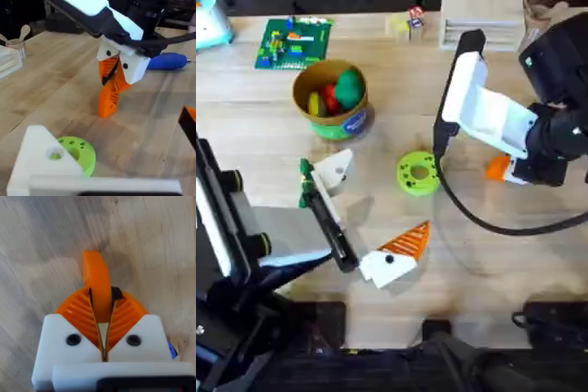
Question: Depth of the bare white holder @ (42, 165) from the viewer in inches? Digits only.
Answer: 4

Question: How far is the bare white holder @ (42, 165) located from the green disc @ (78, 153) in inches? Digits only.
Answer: 10

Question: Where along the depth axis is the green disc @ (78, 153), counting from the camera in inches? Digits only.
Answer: 14

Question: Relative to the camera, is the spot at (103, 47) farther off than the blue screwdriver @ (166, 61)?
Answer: Nope

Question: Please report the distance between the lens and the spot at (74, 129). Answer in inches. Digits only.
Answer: 17

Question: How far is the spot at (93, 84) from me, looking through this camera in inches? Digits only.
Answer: 23

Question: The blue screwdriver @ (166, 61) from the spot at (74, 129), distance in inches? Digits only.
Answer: 13

